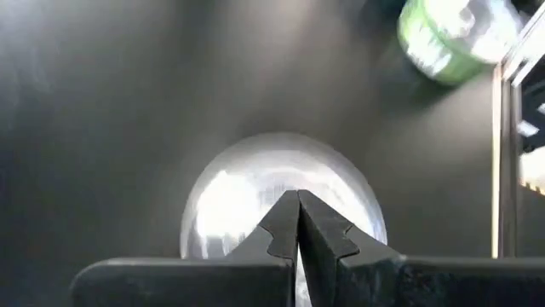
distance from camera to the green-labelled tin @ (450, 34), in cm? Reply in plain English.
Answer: Looking through the camera, the green-labelled tin @ (450, 34) is about 20.3 cm away.
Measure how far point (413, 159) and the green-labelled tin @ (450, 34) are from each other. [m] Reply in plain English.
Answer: The real-world distance between point (413, 159) and the green-labelled tin @ (450, 34) is approximately 0.098 m.
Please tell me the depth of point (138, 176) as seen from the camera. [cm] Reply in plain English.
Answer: Along the camera's viewing axis, point (138, 176) is 14.2 cm out.
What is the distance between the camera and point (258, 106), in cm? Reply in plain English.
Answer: The distance between the lens and point (258, 106) is 17.5 cm.
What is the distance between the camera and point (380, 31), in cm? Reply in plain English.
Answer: In this image, the depth of point (380, 31) is roughly 23.1 cm.
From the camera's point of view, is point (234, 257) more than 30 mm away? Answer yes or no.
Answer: Yes.
